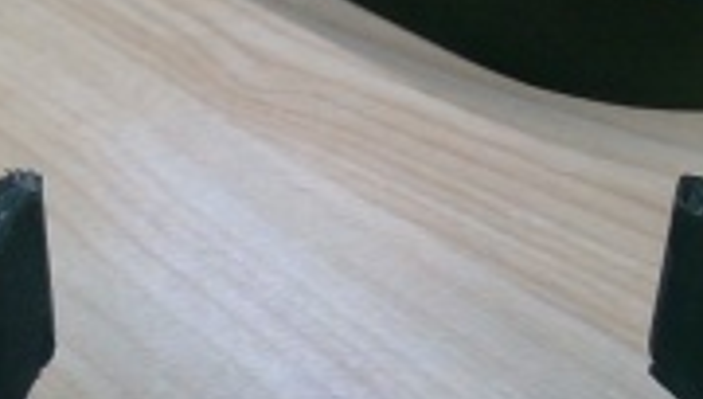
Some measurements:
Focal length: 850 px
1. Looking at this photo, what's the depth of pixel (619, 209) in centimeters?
16.7 cm
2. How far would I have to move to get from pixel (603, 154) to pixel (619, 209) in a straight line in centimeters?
1.4 cm
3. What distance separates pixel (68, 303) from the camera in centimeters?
13.9 cm
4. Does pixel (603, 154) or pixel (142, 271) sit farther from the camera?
pixel (603, 154)
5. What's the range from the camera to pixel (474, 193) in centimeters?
16.5 cm
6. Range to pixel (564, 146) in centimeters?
17.6 cm
